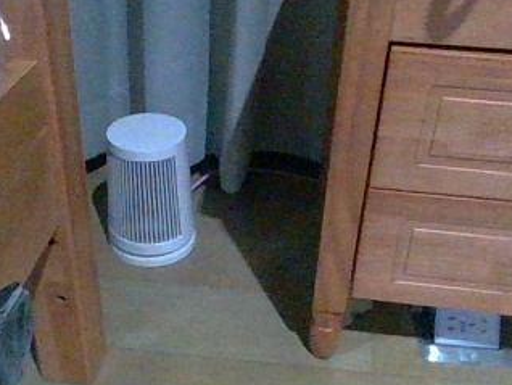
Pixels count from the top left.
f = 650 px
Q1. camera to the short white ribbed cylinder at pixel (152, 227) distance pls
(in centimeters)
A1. 90.2 centimeters

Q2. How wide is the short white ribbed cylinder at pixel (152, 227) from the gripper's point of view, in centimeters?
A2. 11.3 centimeters

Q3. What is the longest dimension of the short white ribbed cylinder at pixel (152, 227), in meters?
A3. 0.219 meters

